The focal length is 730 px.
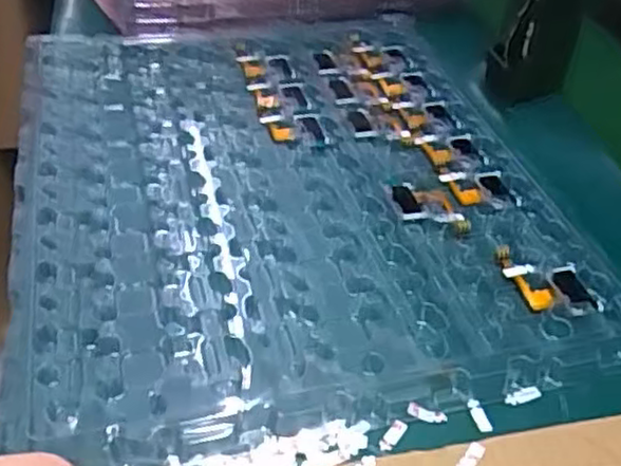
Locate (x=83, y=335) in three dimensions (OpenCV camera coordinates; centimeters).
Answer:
(-10.4, 4.7, 33.7)

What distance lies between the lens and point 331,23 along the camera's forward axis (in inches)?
23.68

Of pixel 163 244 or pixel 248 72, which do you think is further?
pixel 248 72

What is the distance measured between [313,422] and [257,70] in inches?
12.39

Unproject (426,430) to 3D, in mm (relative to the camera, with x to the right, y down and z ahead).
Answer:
(50, 85, 312)

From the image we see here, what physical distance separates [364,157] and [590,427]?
0.225 m

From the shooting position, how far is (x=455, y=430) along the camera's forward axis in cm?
31.2

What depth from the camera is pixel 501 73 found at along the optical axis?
511 millimetres

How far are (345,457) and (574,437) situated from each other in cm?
9.7

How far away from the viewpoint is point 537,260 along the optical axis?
0.386 meters

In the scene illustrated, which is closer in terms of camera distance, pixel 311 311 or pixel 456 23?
pixel 311 311

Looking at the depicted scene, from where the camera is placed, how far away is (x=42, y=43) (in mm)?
535

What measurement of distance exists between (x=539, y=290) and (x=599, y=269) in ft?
0.113

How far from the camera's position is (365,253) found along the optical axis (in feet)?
1.297

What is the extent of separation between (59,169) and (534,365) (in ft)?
0.953

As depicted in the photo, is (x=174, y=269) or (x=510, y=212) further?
(x=510, y=212)

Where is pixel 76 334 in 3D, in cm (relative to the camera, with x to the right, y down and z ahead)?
(-10.8, 4.7, 34.1)

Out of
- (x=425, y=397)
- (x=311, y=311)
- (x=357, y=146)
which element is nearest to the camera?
(x=425, y=397)

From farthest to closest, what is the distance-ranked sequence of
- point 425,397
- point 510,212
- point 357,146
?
1. point 357,146
2. point 510,212
3. point 425,397

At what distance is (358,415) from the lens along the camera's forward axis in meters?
0.315

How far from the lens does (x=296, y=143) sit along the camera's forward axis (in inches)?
18.66

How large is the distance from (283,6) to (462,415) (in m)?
0.410

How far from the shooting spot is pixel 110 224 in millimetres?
404
